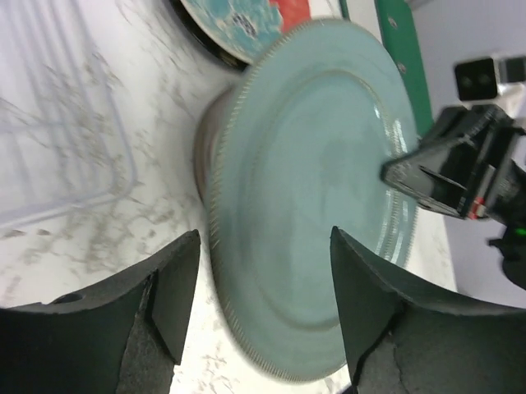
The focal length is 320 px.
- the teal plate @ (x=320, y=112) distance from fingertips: 91 millimetres.
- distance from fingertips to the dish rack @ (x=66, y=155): 236 millimetres.
